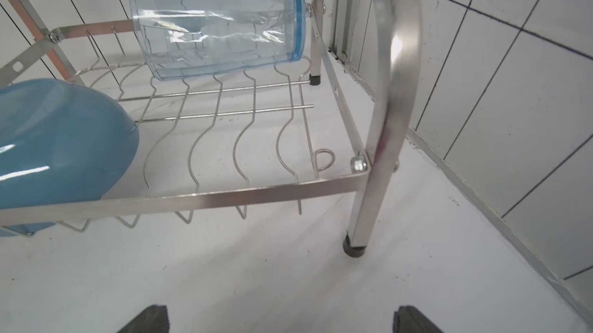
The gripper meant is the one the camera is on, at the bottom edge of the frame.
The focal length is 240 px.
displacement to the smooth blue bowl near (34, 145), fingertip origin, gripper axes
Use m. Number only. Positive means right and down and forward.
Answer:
[-0.144, -0.044, +0.067]
